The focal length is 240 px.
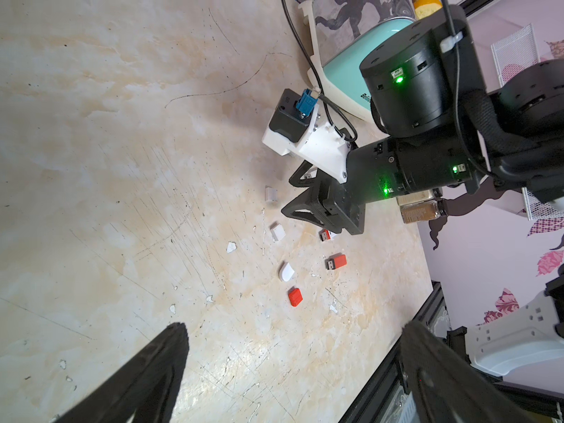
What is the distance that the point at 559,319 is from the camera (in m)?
0.275

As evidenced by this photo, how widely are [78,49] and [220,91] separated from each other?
0.138 m

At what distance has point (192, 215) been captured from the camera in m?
0.253

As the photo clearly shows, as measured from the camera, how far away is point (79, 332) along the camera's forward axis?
0.595 ft

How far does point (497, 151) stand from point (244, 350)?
28.6 centimetres

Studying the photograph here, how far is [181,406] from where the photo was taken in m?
0.217

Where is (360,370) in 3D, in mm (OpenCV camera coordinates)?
(132, 249, 400)

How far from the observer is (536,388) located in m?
0.643

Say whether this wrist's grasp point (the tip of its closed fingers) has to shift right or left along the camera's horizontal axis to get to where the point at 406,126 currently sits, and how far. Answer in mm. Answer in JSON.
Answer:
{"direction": "right", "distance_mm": 97}

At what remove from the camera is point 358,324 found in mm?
422

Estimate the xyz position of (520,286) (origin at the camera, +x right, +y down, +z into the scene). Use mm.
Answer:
(671, 197, 640)

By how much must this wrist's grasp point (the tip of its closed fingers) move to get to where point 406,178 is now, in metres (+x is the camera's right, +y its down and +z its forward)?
(0.110, -0.076, 0.114)

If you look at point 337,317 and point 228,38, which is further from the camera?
point 337,317

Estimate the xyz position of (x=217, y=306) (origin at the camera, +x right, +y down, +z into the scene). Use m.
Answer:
(-0.067, 0.093, 0.255)

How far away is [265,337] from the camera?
0.942 ft

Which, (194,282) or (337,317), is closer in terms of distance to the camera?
(194,282)

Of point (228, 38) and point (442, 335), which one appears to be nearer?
point (228, 38)

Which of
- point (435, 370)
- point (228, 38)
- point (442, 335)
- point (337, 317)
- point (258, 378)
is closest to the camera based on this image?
point (435, 370)

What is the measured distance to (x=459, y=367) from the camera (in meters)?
0.067

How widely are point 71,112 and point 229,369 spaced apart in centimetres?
26.3

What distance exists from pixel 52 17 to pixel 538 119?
1.233 ft

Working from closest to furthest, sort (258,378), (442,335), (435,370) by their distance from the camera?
(435,370) → (258,378) → (442,335)

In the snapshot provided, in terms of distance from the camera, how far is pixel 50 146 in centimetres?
18.7

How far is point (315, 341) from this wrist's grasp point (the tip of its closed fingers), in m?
0.279

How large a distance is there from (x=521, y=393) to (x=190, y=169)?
101.8 centimetres

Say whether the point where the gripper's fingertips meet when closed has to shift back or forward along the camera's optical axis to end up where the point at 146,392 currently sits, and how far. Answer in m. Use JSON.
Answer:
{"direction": "back", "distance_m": 0.017}
